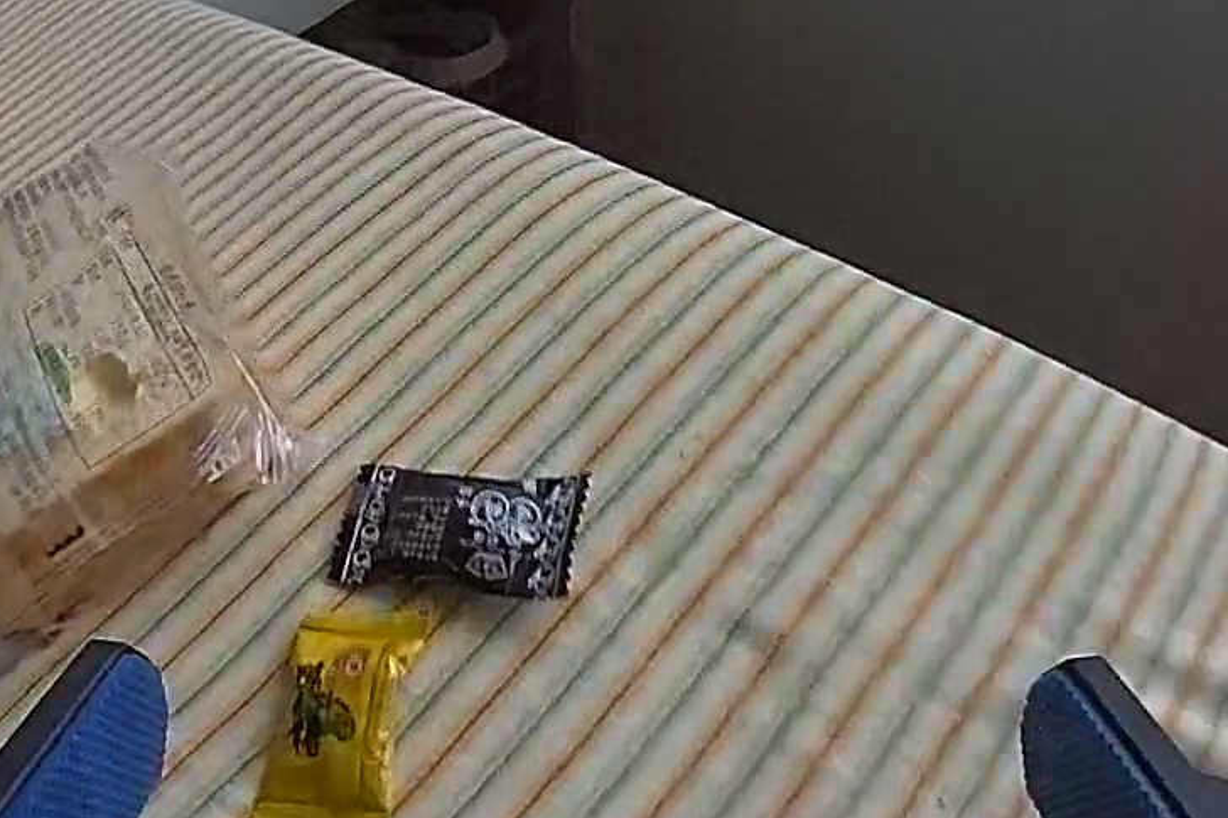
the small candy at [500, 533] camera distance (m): 0.199
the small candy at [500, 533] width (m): 0.021
